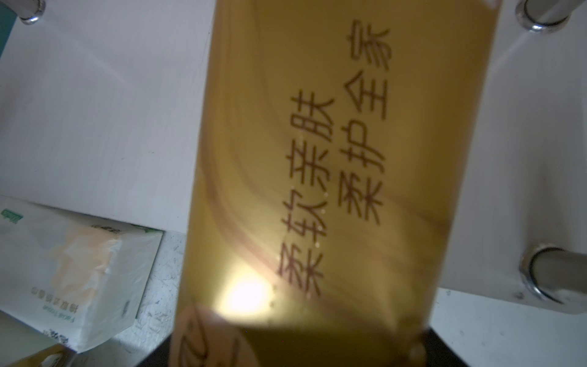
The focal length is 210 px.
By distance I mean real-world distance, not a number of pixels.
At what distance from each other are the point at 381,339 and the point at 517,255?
0.130 meters

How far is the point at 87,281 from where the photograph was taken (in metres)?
0.166

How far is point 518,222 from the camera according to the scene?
0.123 m

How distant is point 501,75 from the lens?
138 mm

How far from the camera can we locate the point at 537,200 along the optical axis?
0.123m

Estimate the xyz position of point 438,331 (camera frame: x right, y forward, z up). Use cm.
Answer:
(12.1, 17.7, -12.3)

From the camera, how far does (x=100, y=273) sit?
0.167 metres

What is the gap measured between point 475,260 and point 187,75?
247mm

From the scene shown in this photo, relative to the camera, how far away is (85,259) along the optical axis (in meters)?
0.167

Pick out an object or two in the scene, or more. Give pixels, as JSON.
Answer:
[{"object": "held gold pack", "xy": [317, 159]}, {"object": "chrome leg", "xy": [546, 272]}]

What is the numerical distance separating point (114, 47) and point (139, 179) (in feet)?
0.427

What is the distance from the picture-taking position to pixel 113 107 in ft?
0.599

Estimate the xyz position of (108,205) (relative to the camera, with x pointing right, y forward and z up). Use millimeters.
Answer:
(-152, 164, -20)

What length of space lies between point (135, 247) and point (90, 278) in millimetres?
34

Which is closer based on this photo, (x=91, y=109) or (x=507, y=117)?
(x=507, y=117)

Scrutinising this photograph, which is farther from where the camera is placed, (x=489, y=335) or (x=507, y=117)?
(x=489, y=335)

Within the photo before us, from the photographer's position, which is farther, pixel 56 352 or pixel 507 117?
pixel 56 352
